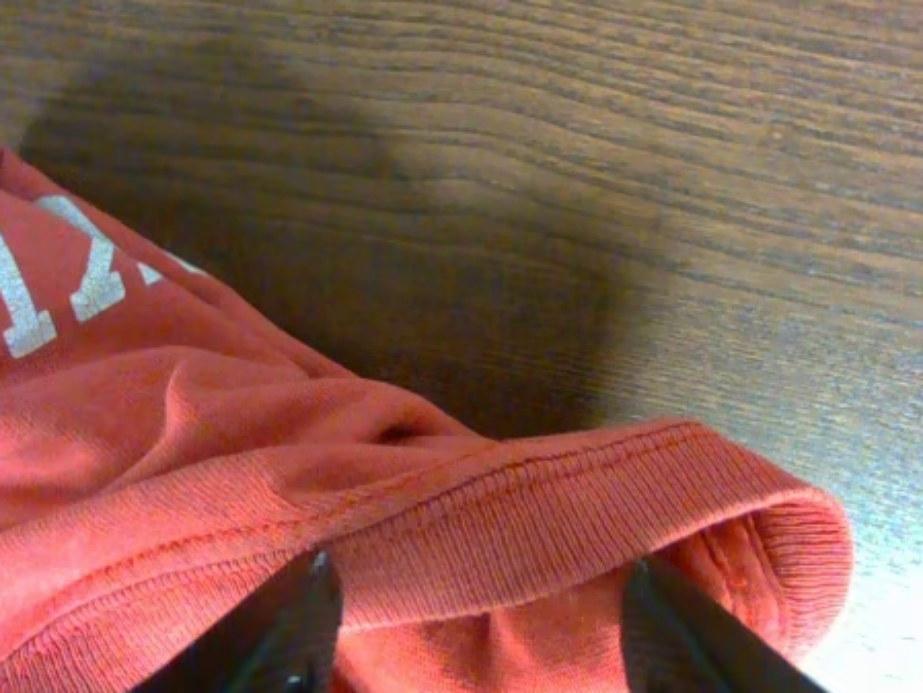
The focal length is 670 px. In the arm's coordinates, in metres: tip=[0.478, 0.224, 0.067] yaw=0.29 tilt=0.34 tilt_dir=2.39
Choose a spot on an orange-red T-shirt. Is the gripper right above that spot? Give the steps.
Orange-red T-shirt: at (101, 447)
Where the gripper would land: (475, 588)
Error right in the picture: about -0.070 m
Error up in the picture: about 0.013 m
Picture right, in the arm's axes = (cos(yaw), sin(yaw)) = (cos(0.29), sin(0.29)) = (0.958, 0.286)
Picture up, in the arm's axes = (-sin(yaw), cos(yaw)) = (-0.286, 0.958)
Move = error right * picture right + error up * picture up = -0.070 * (0.958, 0.286) + 0.013 * (-0.286, 0.958) = (-0.071, -0.008) m
Target = tip + move = (0.478, 0.224) + (-0.071, -0.008) = (0.407, 0.216) m
Length of the move = sqrt((-0.071)^2 + (-0.008)^2) = 0.071 m
Lined up (within 0.02 m)? 0.071 >= 0.02, so no
